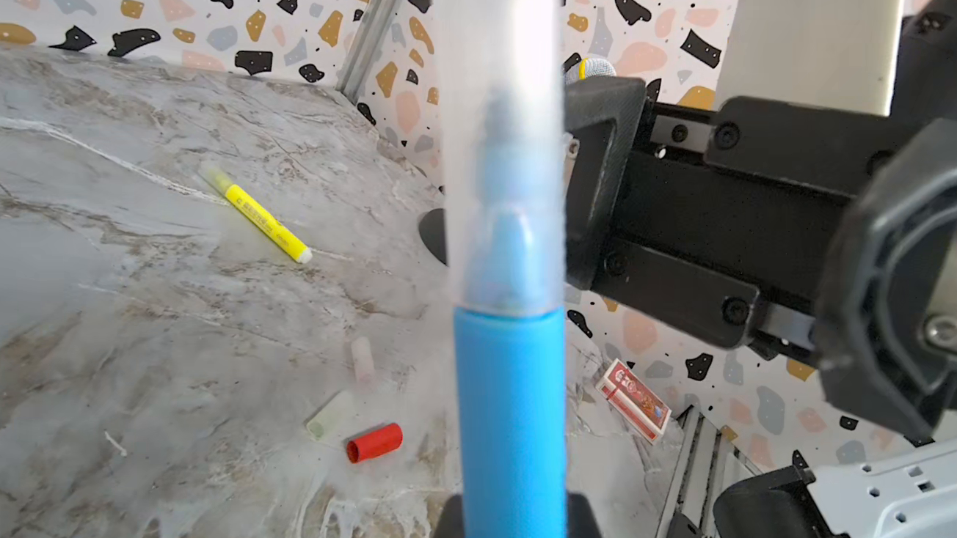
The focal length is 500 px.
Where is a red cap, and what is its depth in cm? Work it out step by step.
Pixel: (369, 446)
Endpoints: (348, 455), (401, 432)
Size in the image = √((401 - 348)² + (455 - 432)²) = 58 px
Real size ≈ 4.0 cm
Distance from the camera = focal length × real size / size in the image = 500 × 4.0 / 58 = 34.5 cm
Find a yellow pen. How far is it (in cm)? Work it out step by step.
Pixel: (218, 177)
Endpoints: (203, 166), (309, 260)
Size in the image = √((309 - 203)² + (260 - 166)²) = 142 px
Real size ≈ 14.1 cm
Distance from the camera = focal length × real size / size in the image = 500 × 14.1 / 142 = 49.6 cm
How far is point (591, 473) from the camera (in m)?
0.48
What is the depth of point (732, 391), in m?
0.66
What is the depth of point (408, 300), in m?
0.51
